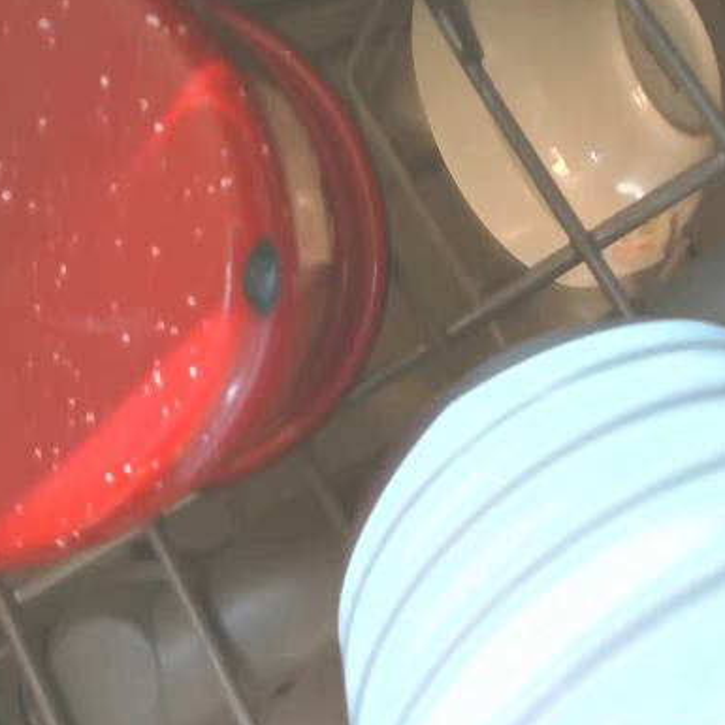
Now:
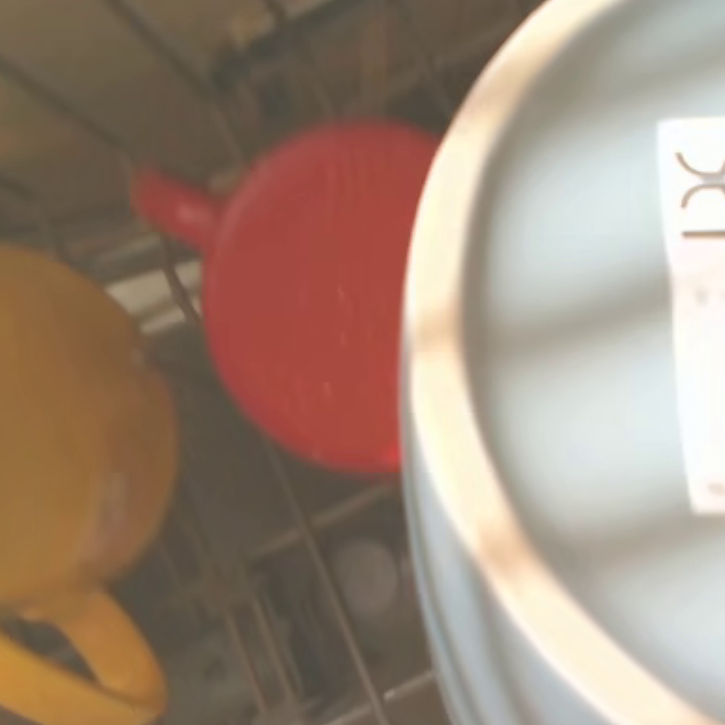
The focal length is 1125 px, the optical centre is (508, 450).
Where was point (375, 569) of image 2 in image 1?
[124, 669]
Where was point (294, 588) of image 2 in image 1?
[9, 701]
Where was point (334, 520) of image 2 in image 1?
[55, 594]
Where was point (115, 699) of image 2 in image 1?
out of view
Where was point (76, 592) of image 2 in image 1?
out of view
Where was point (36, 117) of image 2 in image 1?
out of view
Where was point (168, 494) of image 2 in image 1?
out of view
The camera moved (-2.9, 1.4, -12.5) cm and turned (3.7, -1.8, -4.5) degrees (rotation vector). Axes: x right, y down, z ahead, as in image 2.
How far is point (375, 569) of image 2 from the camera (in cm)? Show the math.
Match in image 1: (124, 669)
Lens distortion: small
With the camera's turn undone = (124, 669) rotated by (-3.7, 1.8, 4.5) degrees = (139, 713)
Disparity in x = 139 − 375 = -236 px
Pixels from centre = 139 − 508 = -369 px
Depth = (focal length × move right − pixels from centre × move ahead) / disparity = (1125 × (-2.9) − (-369) × (-12.5)) / (-236) = (-3262.5 − 4612.5) / (-236) = -7875 / (-236) = 33.4 cm
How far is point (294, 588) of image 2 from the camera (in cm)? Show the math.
Match in image 1: (9, 701)
Lens distortion: small
With the camera's turn undone = (9, 701) rotated by (-3.7, 1.8, 4.5) degrees = (22, 735)
Disparity in x = 22 − 294 = -272 px
Pixels from centre = 22 − 508 = -486 px
Depth = (focal length × move right − pixels from centre × move ahead) / disparity = (1125 × (-2.9) − (-486) × (-12.5)) / (-272) = (-3262.5 − 6075) / (-272) = -9337.5 / (-272) = 34.3 cm
